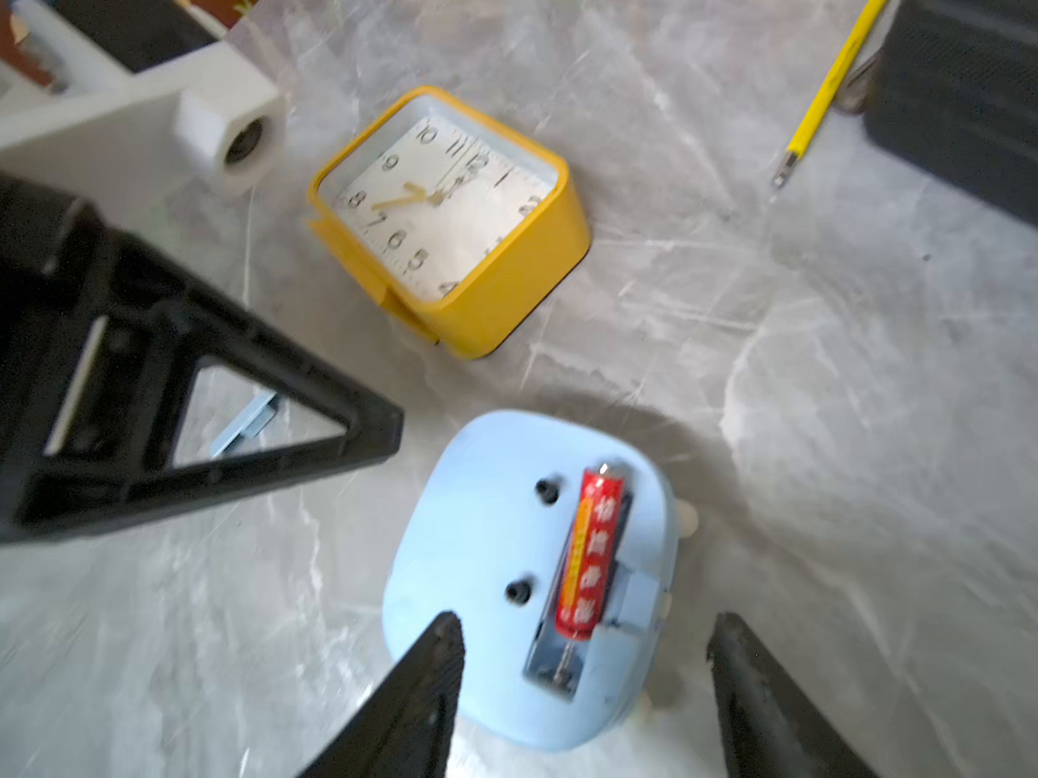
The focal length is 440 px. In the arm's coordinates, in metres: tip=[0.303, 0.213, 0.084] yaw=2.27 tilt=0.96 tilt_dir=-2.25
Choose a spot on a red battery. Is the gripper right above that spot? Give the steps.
Red battery: at (588, 552)
Going straight down, the gripper lands at: (618, 635)
Gap right in the picture: about -0.007 m
Gap up in the picture: about 0.020 m
Picture right, in the arm's axes = (cos(yaw), sin(yaw)) = (cos(2.27), sin(2.27)) = (-0.644, 0.765)
Picture up, in the arm's axes = (-sin(yaw), cos(yaw)) = (-0.765, -0.644)
Move = gap right * picture right + gap up * picture up = -0.007 * (-0.644, 0.765) + 0.020 * (-0.765, -0.644) = (-0.011, -0.018) m
Target = tip + move = (0.303, 0.213) + (-0.011, -0.018) = (0.292, 0.195) m
Distance to move = sqrt((-0.011)^2 + (-0.018)^2) = 0.021 m
Lined up (within 0.02 m)? 0.021 >= 0.02, so no
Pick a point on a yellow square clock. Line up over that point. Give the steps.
Yellow square clock: at (454, 222)
Going straight down, the gripper lands at: (618, 635)
Gap right in the picture: about -0.083 m
Gap up in the picture: about 0.175 m
Picture right, in the arm's axes = (cos(yaw), sin(yaw)) = (cos(2.27), sin(2.27)) = (-0.644, 0.765)
Picture up, in the arm's axes = (-sin(yaw), cos(yaw)) = (-0.765, -0.644)
Move = gap right * picture right + gap up * picture up = -0.083 * (-0.644, 0.765) + 0.175 * (-0.765, -0.644) = (-0.080, -0.176) m
Target = tip + move = (0.303, 0.213) + (-0.080, -0.176) = (0.223, 0.037) m
Distance to move = sqrt((-0.080)^2 + (-0.176)^2) = 0.193 m
Already lined up (within 0.02 m)? 0.193 >= 0.02, so no
